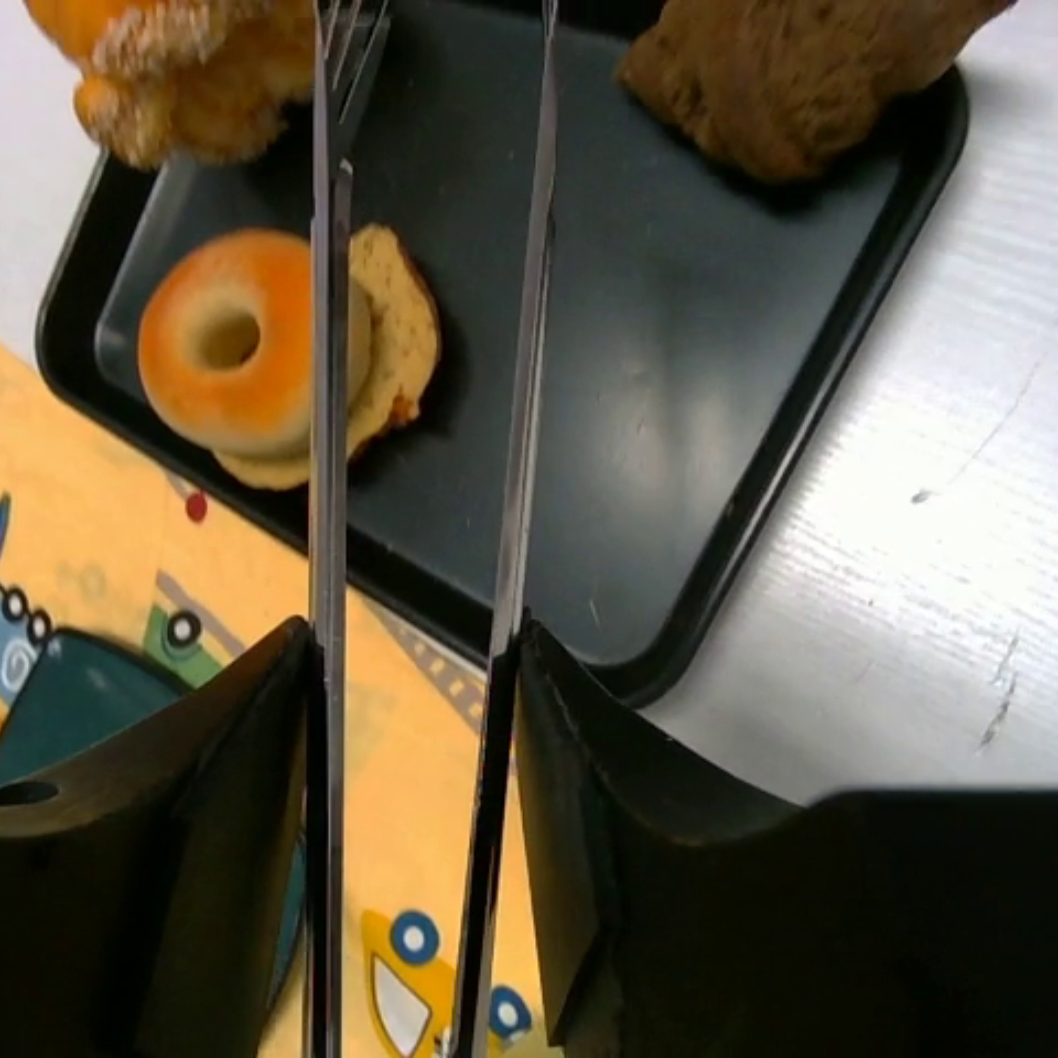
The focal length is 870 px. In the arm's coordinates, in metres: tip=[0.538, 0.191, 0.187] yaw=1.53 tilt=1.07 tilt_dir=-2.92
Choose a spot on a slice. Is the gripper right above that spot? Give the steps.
Slice: pixel (395, 331)
Spot straight below the gripper: (638, 646)
Offset right in the picture ≈ -0.082 m
Offset up in the picture ≈ 0.116 m
Picture right, in the arm's axes = (cos(yaw), sin(yaw)) = (cos(1.53), sin(1.53)) = (0.041, 0.999)
Picture up, in the arm's axes = (-sin(yaw), cos(yaw)) = (-0.999, 0.041)
Move = offset right × picture right + offset up × picture up = -0.082 × (0.041, 0.999) + 0.116 × (-0.999, 0.041) = (-0.119, -0.077) m
Target = tip + move = (0.538, 0.191) + (-0.119, -0.077) = (0.419, 0.114) m
Length of the move = √((-0.119)² + (-0.077)²) = 0.142 m
Lined up (within 0.02 m)? 0.142 ≥ 0.02, so no
